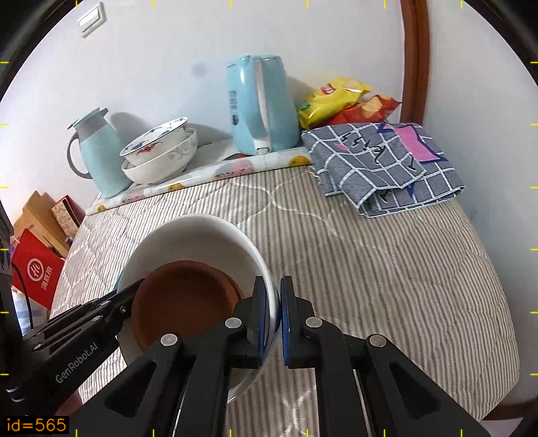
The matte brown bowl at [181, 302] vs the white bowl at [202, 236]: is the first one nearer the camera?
yes
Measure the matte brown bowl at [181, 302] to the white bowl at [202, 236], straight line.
I'd say 4.9 centimeters.
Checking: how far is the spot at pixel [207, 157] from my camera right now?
The depth is 45.6 centimeters.
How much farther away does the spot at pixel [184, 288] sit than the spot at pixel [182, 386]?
Roughly 6.9 centimeters.
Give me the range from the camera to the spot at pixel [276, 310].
The spot at pixel [276, 310] sits about 9.5 centimeters away.
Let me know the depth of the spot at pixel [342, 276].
23.5 centimeters or so.
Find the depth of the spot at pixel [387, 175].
The camera is 28.9 centimeters from the spot at pixel [387, 175].
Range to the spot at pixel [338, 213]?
29.5 centimeters.
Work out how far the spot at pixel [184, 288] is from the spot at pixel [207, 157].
They're about 40.5 centimeters apart.
